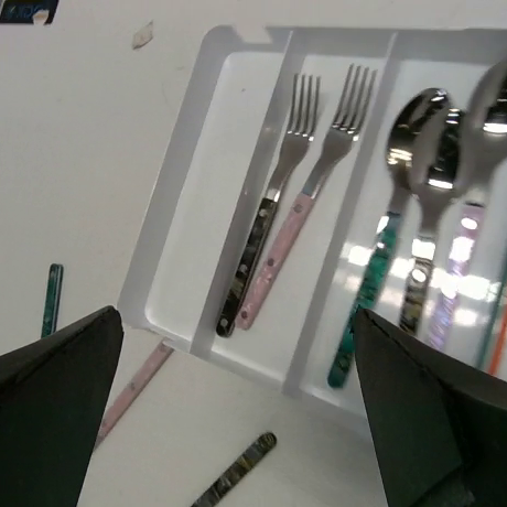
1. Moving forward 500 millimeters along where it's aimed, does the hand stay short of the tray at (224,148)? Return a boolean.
false
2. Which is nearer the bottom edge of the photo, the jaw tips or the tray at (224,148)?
the jaw tips
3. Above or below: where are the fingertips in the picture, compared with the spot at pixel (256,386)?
above
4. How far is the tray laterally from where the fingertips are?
22 millimeters to the left
